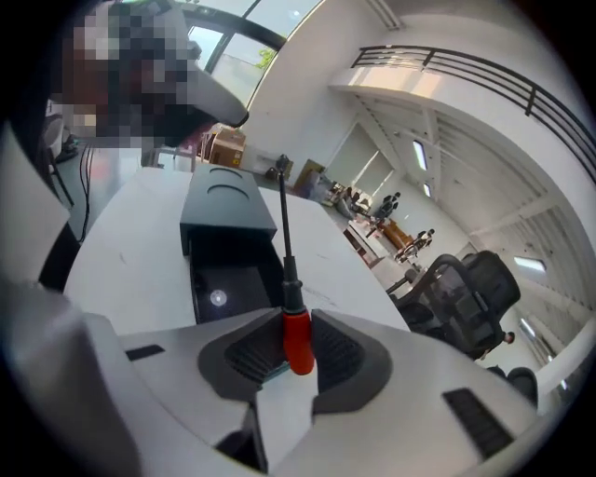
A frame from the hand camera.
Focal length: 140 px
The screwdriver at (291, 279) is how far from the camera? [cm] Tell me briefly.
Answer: Relative to the camera, the screwdriver at (291, 279) sits at a depth of 10.0 cm.
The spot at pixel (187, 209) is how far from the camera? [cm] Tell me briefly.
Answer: Relative to the camera, the spot at pixel (187, 209) sits at a depth of 17.8 cm.
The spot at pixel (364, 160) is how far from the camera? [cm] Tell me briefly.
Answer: Relative to the camera, the spot at pixel (364, 160) sits at a depth of 398.8 cm.
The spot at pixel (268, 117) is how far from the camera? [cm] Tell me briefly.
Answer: Relative to the camera, the spot at pixel (268, 117) sits at a depth of 218.3 cm.
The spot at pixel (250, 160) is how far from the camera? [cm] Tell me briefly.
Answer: Relative to the camera, the spot at pixel (250, 160) sits at a depth of 269.7 cm.
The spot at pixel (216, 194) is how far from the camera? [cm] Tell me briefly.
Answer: Relative to the camera, the spot at pixel (216, 194) sits at a depth of 23.9 cm.
